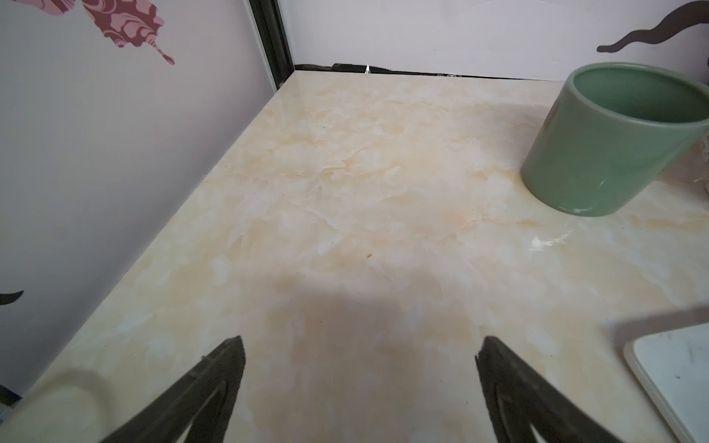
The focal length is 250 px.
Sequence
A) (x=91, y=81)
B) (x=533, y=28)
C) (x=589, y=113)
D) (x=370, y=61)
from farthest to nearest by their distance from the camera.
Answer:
(x=370, y=61) → (x=533, y=28) → (x=91, y=81) → (x=589, y=113)

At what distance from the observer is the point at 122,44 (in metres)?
0.225

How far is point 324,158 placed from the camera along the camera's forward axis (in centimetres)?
26.2

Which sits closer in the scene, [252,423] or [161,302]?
[252,423]

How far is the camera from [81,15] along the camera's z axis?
0.197 metres

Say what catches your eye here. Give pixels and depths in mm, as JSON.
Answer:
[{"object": "green mug", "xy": [613, 141], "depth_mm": 154}]

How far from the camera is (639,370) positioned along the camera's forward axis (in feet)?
0.424

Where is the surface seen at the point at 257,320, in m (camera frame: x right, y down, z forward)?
(-0.066, 0.067, 0.166)

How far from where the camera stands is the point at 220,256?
0.653 ft

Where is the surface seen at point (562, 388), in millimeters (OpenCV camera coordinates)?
(110, 87, 132)

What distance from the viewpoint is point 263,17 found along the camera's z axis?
376mm

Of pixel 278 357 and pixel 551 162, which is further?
pixel 551 162

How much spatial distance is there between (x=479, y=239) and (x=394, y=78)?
0.266 m

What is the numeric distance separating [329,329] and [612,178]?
0.213 metres

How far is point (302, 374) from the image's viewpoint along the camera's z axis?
14.6 cm

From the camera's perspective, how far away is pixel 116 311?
0.582ft

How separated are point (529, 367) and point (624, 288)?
14.7 centimetres

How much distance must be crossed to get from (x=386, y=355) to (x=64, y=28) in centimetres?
32.4
